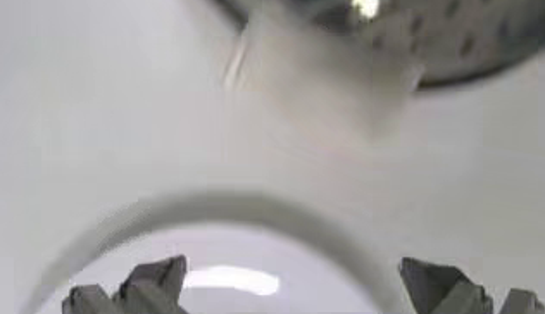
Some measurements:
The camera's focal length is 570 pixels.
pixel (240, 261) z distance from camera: 0.437 m.
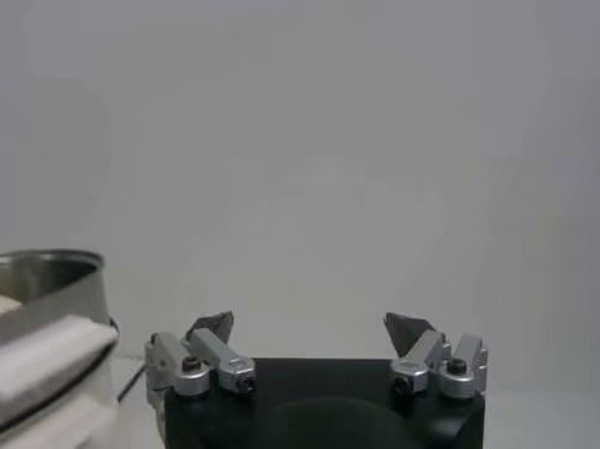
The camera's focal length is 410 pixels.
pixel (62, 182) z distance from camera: 0.619 m.
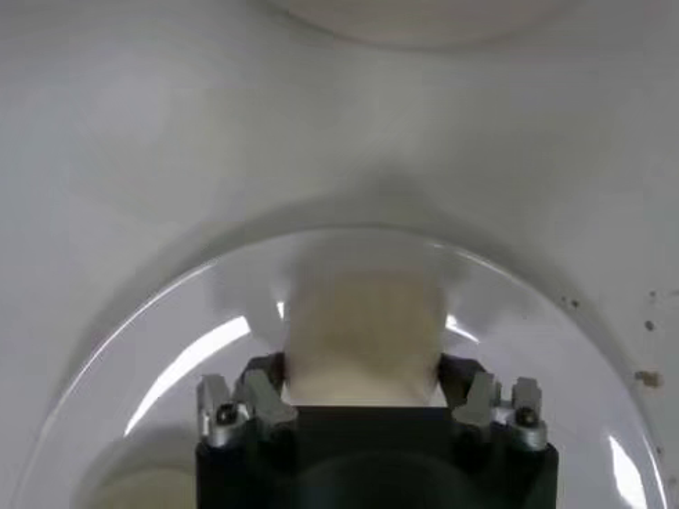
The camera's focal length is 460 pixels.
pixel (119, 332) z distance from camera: 0.226 m.
